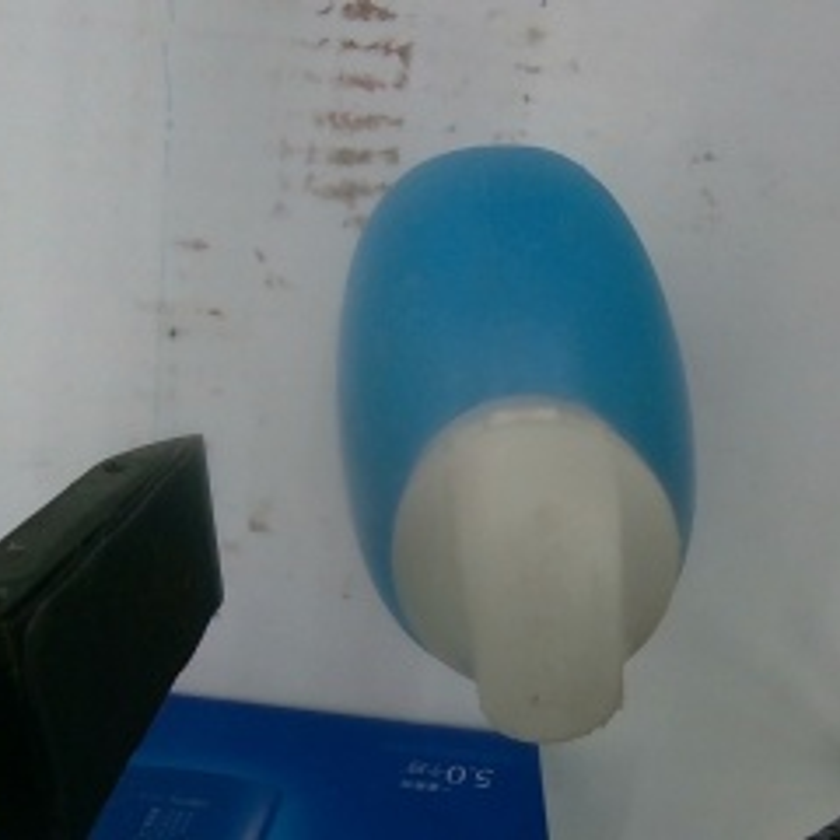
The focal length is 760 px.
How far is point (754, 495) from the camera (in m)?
0.28
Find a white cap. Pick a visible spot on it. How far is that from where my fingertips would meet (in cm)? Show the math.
Where the fingertips would meet: pixel (533, 472), depth: about 11.4 cm
White cap: pixel (537, 533), depth: about 7.8 cm
Ahead = object depth - fingertip depth = 7.8 - 11.4 = -3.6 cm
Right of the fingertips: about -0.3 cm
Down from the fingertips: about 0.4 cm
Distance = sqrt(ahead^2 + right^2 + down^2) = sqrt((-3.6)^2 + (-0.3)^2 + 0.4^2) = 3.6 cm
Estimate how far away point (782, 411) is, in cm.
27.6
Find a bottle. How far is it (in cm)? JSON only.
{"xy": [512, 376], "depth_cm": 9.3}
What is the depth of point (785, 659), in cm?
29.9
